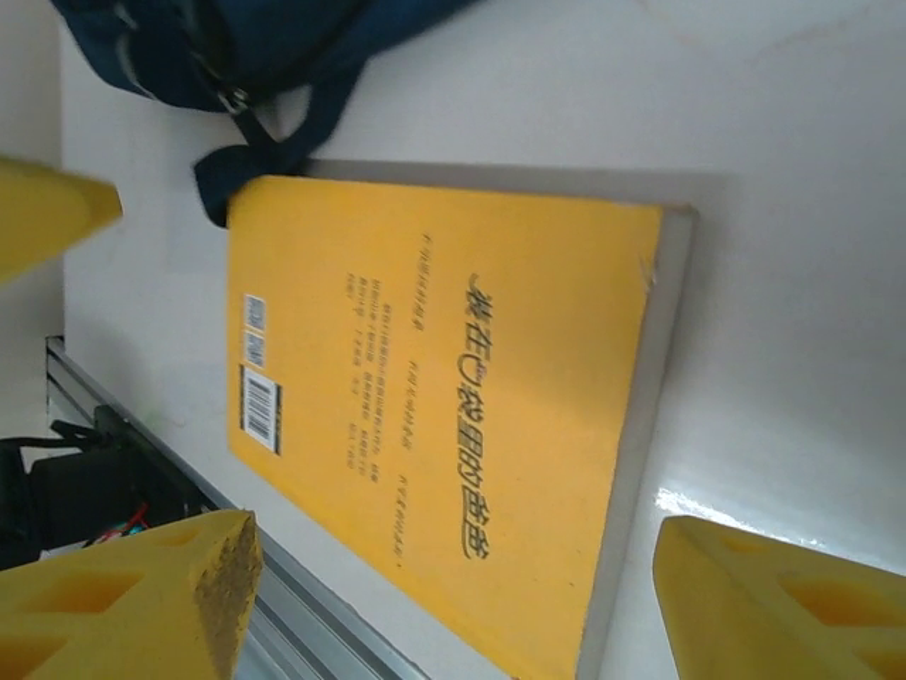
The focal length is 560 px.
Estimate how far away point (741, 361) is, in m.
0.13
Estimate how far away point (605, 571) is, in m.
0.15
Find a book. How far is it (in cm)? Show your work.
Position in the image: (453, 397)
Endpoints: (423, 606), (455, 190)
Size in pixels = √((455 − 423)² + (606 − 190)²) = 417 px
Actual size ≈ 14.0 cm
Distance = focal length × actual size ÷ size in pixels = 560 × 14.0 ÷ 417 = 18.8 cm
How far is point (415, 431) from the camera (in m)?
0.19
